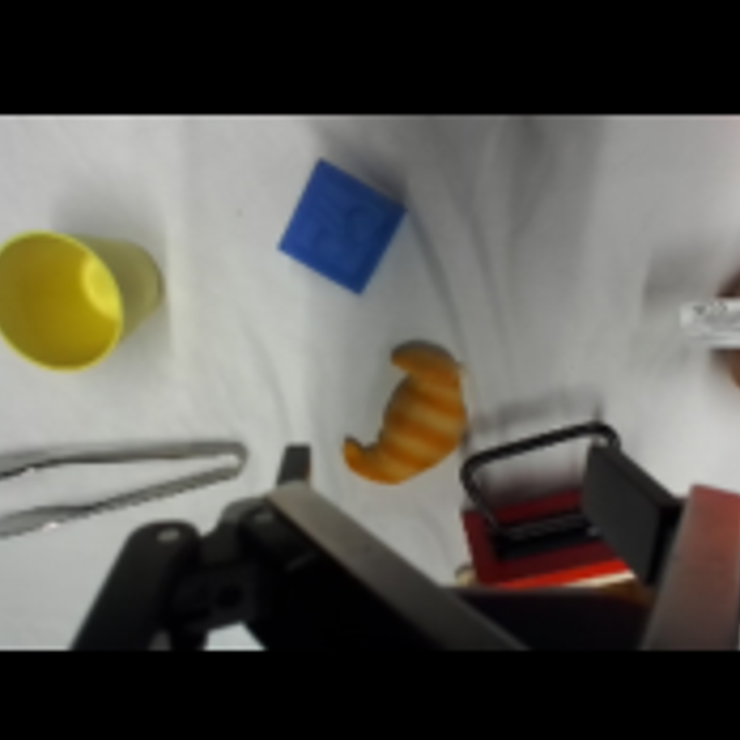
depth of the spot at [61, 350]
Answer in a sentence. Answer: Relative to the camera, the spot at [61, 350] sits at a depth of 31.6 cm.
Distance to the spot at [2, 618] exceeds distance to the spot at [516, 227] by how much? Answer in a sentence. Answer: Subtracting the depth of the spot at [516, 227] from that of the spot at [2, 618] gives 10.3 cm.
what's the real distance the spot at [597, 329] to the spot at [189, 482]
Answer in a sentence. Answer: The vector from the spot at [597, 329] to the spot at [189, 482] has a length of 32.3 cm.
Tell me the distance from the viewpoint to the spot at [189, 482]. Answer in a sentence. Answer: The spot at [189, 482] has a depth from the camera of 39.9 cm.
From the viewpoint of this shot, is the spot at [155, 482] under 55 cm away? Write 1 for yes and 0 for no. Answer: 1
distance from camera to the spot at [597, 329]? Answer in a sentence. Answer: Relative to the camera, the spot at [597, 329] sits at a depth of 36.0 cm.
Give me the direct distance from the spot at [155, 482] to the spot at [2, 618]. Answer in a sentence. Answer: The real-world distance between the spot at [155, 482] and the spot at [2, 618] is approximately 21.8 cm.
